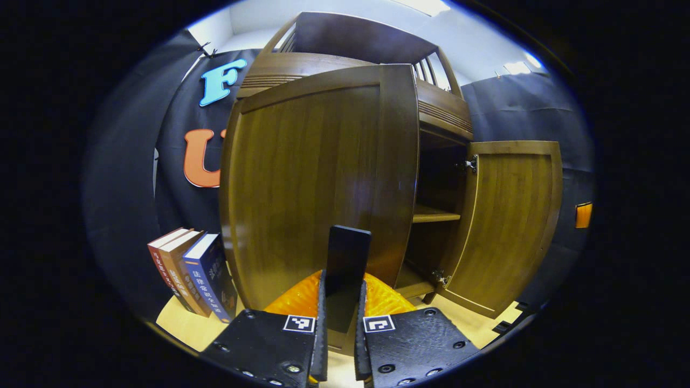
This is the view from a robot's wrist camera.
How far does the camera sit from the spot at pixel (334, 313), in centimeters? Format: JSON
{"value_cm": 11.0}
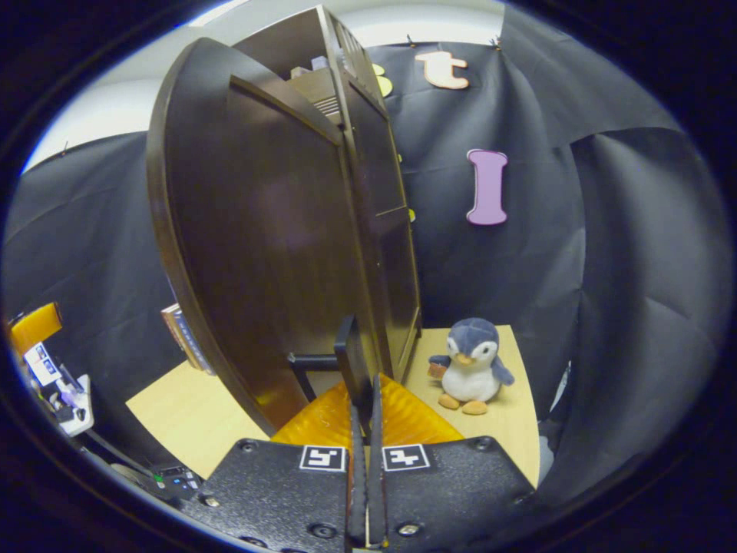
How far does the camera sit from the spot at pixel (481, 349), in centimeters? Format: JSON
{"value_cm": 38.7}
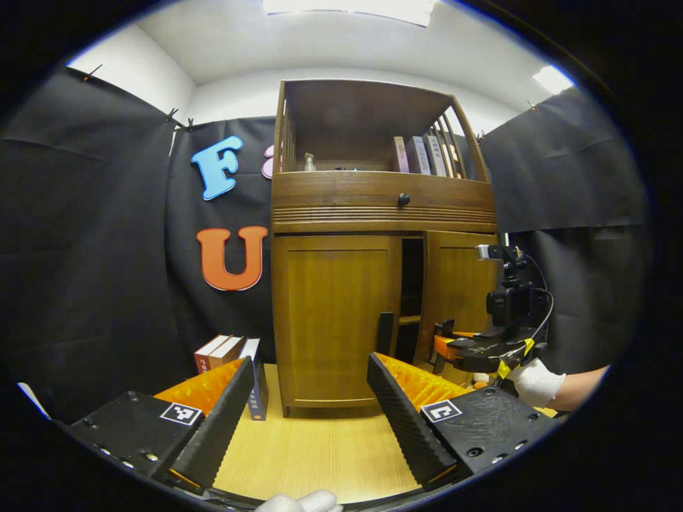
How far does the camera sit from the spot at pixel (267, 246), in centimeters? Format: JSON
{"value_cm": 87.4}
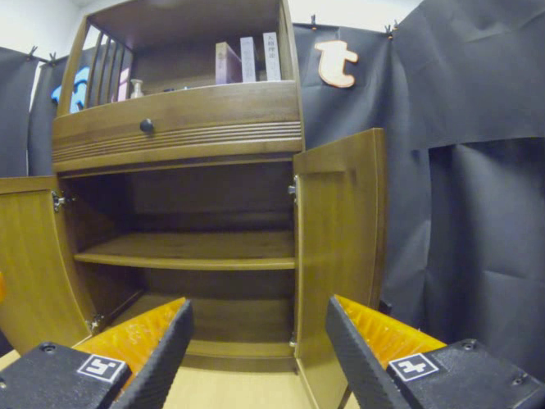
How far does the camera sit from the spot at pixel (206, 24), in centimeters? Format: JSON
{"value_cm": 66.5}
